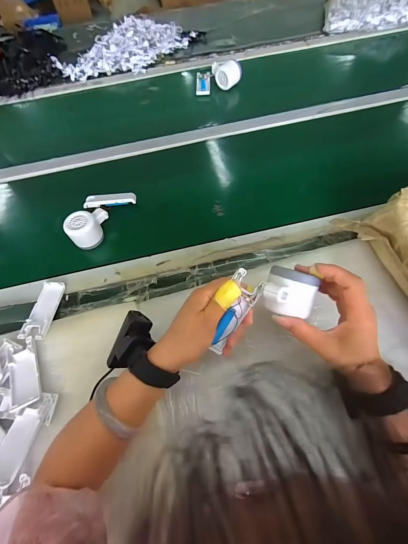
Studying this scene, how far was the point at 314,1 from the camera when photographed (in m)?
0.96

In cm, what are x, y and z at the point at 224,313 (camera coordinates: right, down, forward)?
(2.4, 4.7, 29.6)

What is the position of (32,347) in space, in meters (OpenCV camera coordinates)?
(-0.270, 0.118, 0.407)

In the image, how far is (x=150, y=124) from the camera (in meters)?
0.81

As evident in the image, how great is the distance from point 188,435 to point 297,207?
627 millimetres

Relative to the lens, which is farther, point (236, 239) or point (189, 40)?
point (189, 40)

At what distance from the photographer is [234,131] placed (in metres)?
0.70

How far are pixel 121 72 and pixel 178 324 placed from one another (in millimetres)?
882

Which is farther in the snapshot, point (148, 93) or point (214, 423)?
point (148, 93)

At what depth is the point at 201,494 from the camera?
0.33m

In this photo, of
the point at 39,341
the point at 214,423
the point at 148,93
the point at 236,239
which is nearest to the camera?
the point at 214,423

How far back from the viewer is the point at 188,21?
1010 millimetres

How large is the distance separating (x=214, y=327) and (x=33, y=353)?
305 millimetres

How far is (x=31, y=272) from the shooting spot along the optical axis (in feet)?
1.90

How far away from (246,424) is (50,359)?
309mm

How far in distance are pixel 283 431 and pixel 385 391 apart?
0.14 metres

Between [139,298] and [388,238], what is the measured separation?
406mm

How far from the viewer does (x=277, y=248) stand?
0.48 meters

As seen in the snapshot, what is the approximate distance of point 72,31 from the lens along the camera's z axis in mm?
947

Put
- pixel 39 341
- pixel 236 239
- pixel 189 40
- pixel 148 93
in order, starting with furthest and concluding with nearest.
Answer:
1. pixel 189 40
2. pixel 148 93
3. pixel 236 239
4. pixel 39 341

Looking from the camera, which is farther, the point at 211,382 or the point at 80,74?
the point at 80,74

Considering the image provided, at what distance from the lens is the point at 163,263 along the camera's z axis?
1.595ft

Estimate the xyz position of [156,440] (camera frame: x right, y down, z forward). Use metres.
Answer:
(-0.063, 0.227, 0.349)
